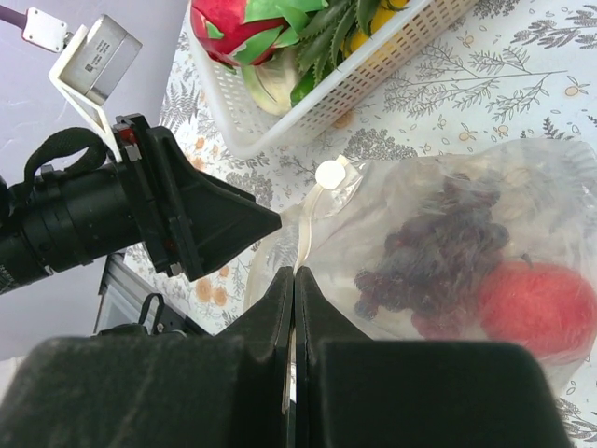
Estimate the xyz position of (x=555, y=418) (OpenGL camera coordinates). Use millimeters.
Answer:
(22, -16, -31)

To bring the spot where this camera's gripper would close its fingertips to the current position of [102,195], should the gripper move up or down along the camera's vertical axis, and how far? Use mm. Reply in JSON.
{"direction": "up", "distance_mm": 39}

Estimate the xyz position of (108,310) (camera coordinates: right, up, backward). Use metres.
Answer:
(-0.400, -0.173, -0.764)

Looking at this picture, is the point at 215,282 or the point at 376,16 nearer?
the point at 376,16

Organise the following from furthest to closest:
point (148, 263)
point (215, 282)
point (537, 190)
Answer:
point (148, 263), point (215, 282), point (537, 190)

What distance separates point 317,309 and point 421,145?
1.063 feet

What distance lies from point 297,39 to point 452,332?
0.285m

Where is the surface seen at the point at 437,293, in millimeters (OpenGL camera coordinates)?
(125, -59, -328)

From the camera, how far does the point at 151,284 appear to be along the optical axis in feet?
2.200

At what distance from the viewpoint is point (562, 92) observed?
30.7 centimetres

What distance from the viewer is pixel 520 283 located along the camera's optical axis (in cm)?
30.0

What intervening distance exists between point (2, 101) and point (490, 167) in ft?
2.260

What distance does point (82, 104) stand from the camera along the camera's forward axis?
19.5 centimetres

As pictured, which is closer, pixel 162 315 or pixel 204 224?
pixel 204 224

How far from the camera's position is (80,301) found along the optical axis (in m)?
0.756

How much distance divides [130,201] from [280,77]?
24.9 cm

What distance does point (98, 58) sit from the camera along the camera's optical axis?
0.195m

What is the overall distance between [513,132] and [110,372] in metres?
0.375

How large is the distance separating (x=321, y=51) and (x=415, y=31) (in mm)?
100

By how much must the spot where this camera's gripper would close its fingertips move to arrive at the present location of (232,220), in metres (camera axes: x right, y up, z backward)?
(-0.046, 0.024, -0.112)

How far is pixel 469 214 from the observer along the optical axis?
33.8 cm

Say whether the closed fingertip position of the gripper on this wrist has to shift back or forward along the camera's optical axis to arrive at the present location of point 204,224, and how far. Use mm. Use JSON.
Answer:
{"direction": "forward", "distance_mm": 99}

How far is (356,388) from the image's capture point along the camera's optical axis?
0.104 feet

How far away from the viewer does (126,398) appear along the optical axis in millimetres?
31

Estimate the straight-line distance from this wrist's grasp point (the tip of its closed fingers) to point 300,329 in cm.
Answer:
6.2

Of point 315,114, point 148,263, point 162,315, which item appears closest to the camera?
point 315,114

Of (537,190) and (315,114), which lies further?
(315,114)
